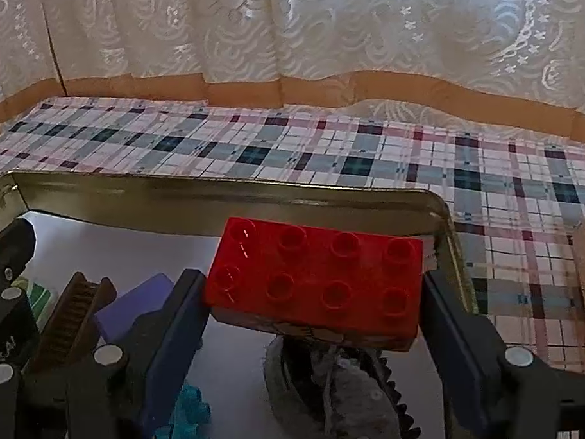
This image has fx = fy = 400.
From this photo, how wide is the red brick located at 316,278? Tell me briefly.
Around 0.032 m across.

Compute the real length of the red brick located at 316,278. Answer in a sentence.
It's 0.060 m long.

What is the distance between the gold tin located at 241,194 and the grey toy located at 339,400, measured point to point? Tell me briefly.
Estimated: 0.120 m.

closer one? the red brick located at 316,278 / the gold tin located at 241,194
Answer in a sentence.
The red brick is closer to the camera.

